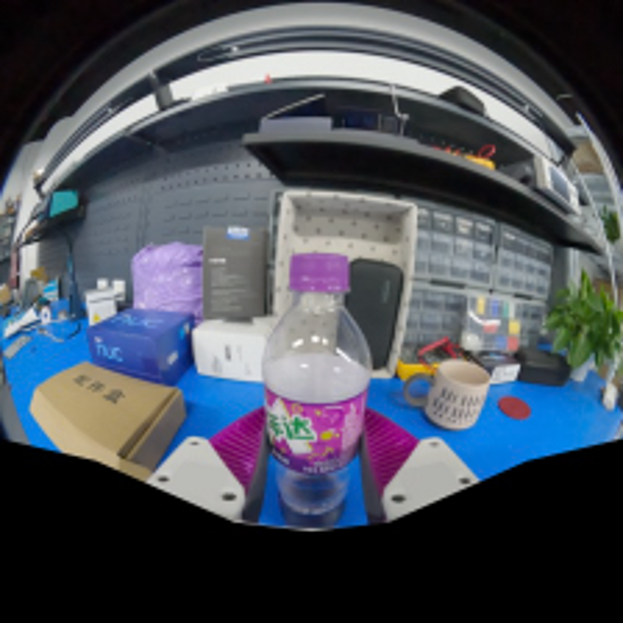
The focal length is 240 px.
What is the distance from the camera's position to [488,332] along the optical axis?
18.20 inches

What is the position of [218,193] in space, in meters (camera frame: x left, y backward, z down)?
(0.293, -0.656, -0.366)

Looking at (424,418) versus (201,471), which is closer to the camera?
(201,471)

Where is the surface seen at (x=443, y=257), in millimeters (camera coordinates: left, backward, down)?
(-300, -490, -122)

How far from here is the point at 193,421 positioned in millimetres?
302

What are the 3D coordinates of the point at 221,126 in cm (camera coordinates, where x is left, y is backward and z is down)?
(30.4, -58.9, -61.4)

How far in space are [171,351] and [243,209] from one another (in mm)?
474

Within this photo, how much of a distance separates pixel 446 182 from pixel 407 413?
1.671 ft

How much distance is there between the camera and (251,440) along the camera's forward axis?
0.105m

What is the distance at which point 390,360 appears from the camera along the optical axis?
46.5cm

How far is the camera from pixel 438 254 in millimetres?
489

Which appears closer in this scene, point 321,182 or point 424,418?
point 424,418

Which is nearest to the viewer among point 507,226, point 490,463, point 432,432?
point 490,463

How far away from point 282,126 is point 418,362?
1.818ft

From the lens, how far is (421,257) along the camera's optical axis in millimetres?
494

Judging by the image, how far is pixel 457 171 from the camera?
34.9cm

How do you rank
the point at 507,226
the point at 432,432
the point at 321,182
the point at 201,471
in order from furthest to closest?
the point at 321,182
the point at 507,226
the point at 432,432
the point at 201,471

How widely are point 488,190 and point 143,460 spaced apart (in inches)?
30.30

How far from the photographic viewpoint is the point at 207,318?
477 millimetres

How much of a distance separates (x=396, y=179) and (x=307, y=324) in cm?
59.8

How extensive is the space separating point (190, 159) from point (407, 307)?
0.804 m

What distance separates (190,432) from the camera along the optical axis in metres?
0.278
